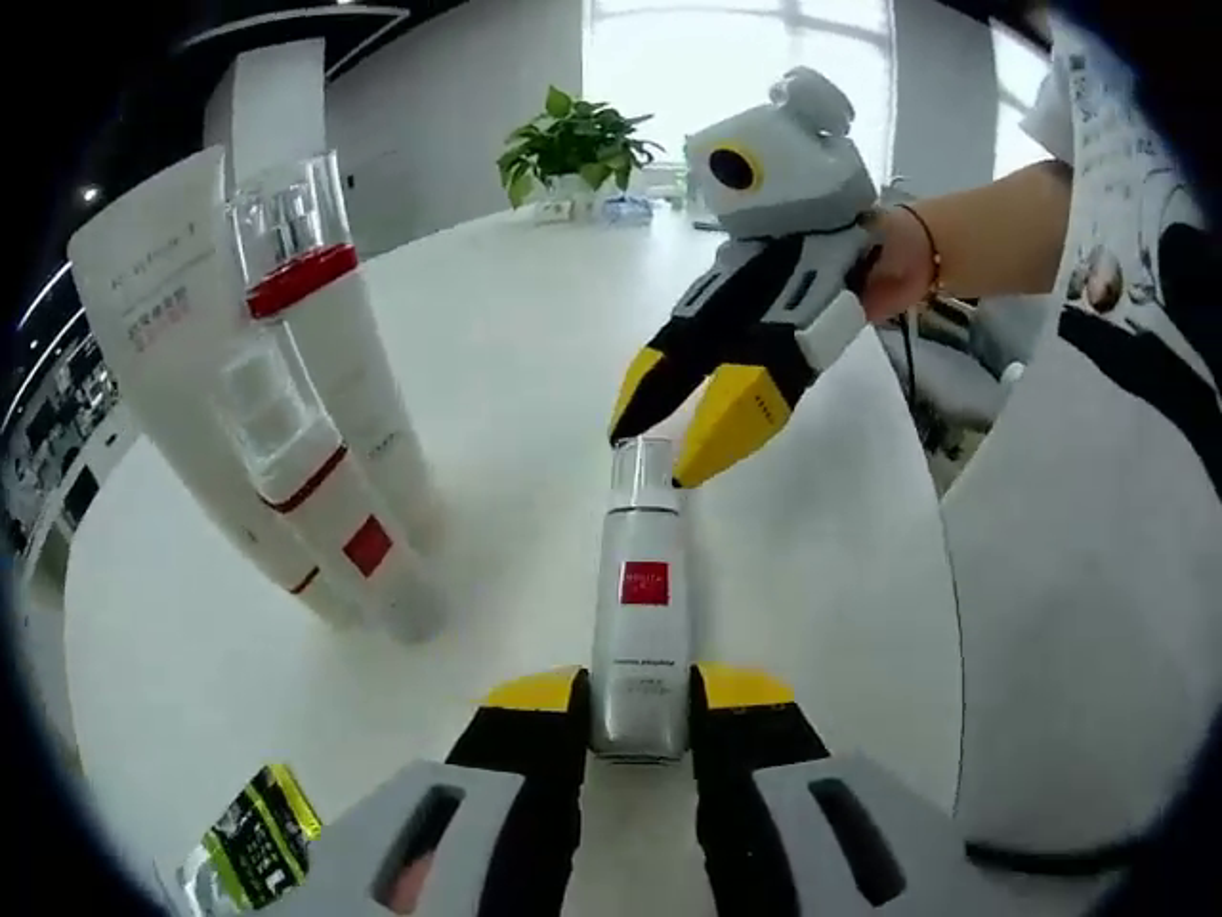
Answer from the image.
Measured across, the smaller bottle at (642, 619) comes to 26 mm.
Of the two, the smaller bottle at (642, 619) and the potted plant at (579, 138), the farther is the potted plant.
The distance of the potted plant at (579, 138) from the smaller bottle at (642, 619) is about 1024 mm.
